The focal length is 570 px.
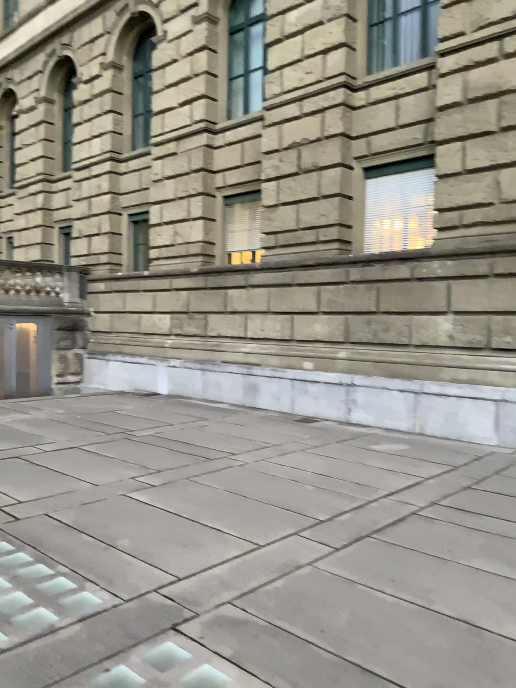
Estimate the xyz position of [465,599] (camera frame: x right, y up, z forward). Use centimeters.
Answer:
(119, -151, 327)

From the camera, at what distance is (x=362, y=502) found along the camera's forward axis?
4.92 m

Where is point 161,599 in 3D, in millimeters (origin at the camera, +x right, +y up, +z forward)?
(-536, -1473, 3199)

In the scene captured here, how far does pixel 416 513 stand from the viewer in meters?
4.69

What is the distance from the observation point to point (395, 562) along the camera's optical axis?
12.4 ft

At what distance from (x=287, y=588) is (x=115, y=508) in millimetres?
1843

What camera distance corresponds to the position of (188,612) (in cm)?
305

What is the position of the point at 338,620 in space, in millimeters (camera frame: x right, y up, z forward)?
(430, -1497, 3004)

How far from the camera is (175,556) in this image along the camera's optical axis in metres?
3.79

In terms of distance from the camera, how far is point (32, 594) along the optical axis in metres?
3.20

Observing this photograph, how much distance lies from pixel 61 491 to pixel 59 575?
5.33 feet

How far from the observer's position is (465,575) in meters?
3.60

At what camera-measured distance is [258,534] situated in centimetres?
421

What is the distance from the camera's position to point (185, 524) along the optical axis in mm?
4363
